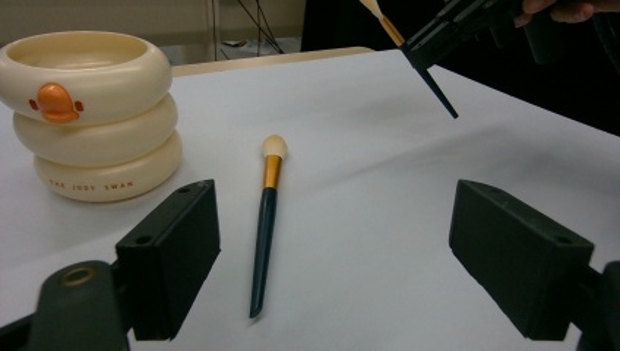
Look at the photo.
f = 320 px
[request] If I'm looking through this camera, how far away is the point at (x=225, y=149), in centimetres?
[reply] approx. 31.0 cm
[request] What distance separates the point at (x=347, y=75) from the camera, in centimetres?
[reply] approx. 51.5 cm
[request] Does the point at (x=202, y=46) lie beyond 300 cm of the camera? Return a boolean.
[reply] false
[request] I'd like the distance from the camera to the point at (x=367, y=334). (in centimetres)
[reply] approx. 18.3 cm
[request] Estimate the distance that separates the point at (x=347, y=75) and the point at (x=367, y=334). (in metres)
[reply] approx. 0.419 m
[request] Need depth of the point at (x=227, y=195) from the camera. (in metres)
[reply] approx. 0.260 m
